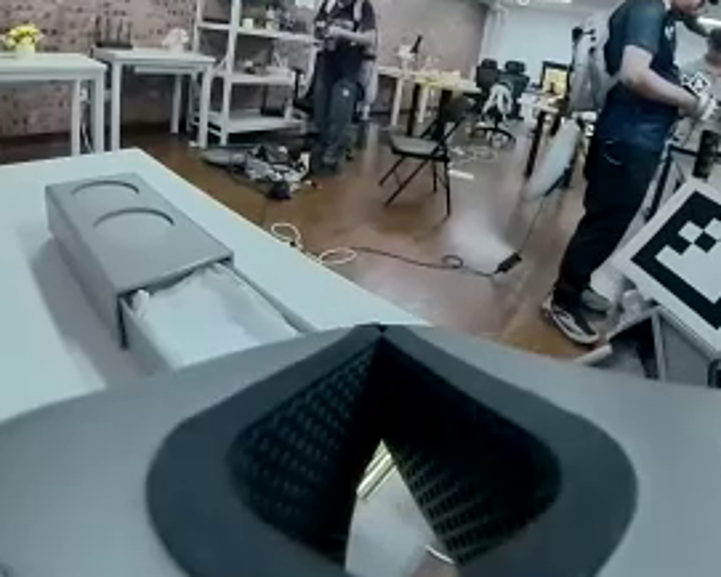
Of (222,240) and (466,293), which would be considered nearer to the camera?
(222,240)

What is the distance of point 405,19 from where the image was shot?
4.296 m

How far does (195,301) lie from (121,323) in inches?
2.37

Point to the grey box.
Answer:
(129, 230)

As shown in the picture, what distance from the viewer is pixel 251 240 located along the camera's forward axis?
0.519 m

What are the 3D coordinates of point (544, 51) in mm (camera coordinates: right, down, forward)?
(2484, -2961, 4334)

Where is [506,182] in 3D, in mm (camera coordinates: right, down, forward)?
(1265, -857, 3260)

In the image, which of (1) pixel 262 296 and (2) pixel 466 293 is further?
(2) pixel 466 293

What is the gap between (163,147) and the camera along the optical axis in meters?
2.675

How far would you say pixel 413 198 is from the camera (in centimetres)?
268.8

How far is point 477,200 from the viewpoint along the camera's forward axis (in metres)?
2.824

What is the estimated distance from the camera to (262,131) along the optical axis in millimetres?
3413

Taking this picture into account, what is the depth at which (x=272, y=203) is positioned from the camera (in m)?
2.274

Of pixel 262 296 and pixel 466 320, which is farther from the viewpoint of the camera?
pixel 466 320

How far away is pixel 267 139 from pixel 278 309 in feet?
10.588

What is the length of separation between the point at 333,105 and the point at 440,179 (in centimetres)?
104.3

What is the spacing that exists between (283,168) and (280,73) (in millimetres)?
1177

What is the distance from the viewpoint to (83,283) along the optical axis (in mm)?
346
